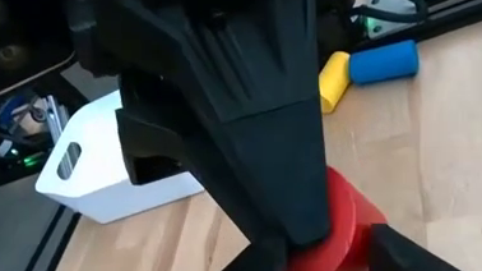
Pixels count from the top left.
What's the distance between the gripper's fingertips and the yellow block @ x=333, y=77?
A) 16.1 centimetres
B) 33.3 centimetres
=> B
